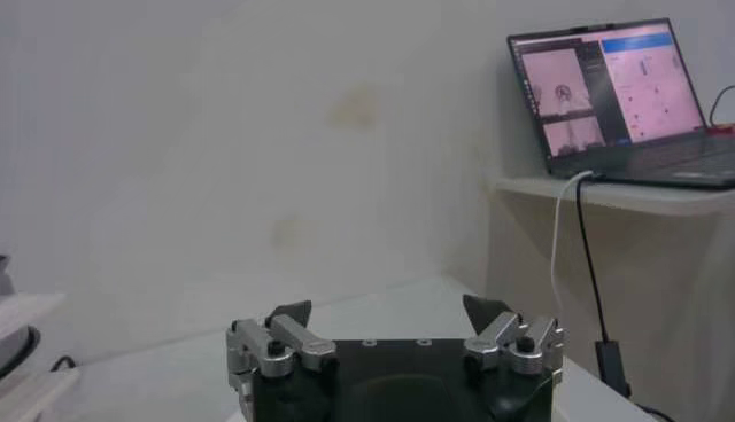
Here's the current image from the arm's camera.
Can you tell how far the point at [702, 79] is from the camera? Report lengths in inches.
Approximately 32.3in
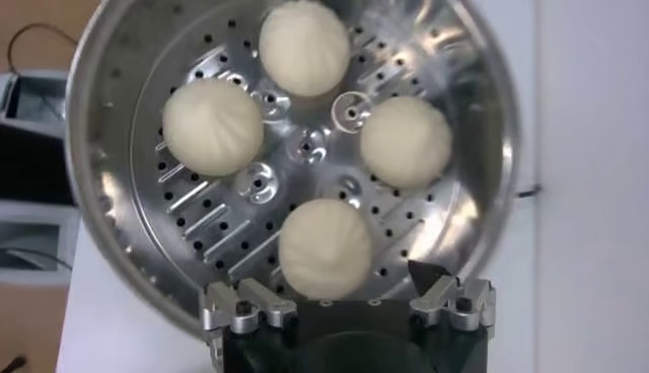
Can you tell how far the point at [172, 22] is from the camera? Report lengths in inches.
Approximately 10.5in
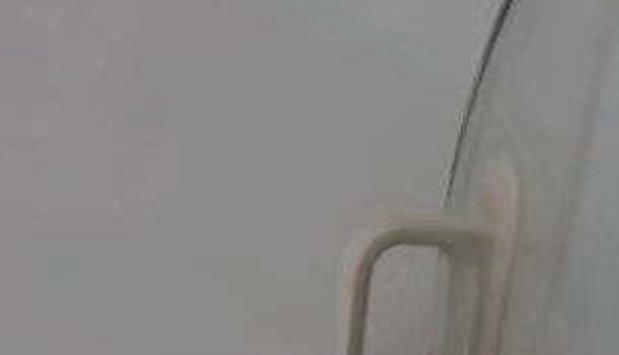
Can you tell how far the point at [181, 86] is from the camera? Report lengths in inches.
Approximately 21.4in
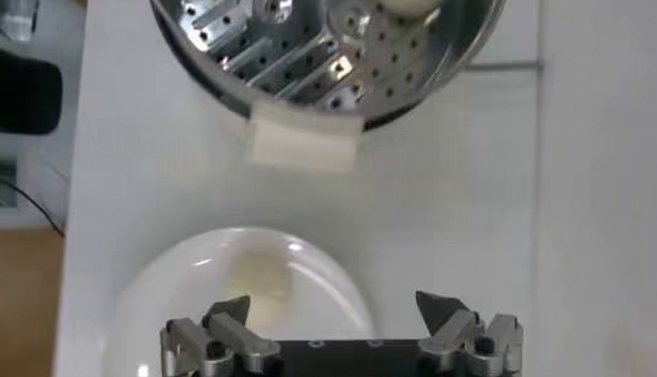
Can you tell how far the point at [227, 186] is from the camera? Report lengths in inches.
Approximately 19.3in
